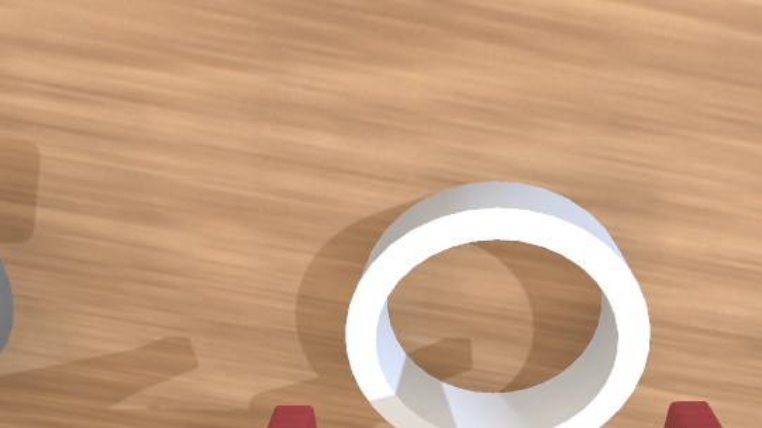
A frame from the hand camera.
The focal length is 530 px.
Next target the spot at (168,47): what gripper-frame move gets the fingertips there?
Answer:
The spot at (168,47) is 9.2 cm to the left, 7.9 cm up and 7.0 cm forward.
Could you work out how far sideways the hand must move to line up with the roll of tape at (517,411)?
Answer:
Looks like 1.5 cm to the right.
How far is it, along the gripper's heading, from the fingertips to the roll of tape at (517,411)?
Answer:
About 4.7 cm.
